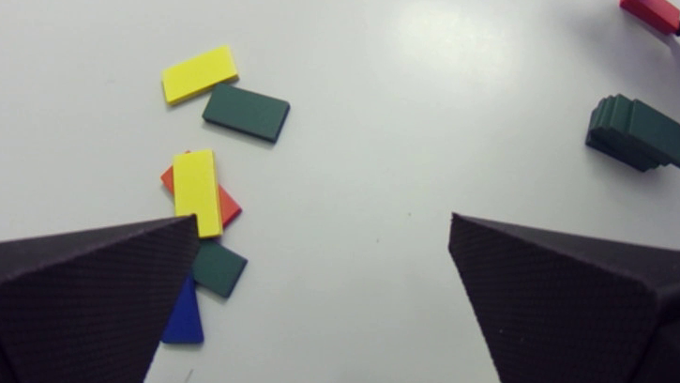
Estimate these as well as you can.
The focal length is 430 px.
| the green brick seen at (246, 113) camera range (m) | 0.207 |
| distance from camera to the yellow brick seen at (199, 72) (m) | 0.214 |
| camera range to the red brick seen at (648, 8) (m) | 0.202 |
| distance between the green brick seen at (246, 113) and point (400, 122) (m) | 0.077 |
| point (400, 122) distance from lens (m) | 0.206 |
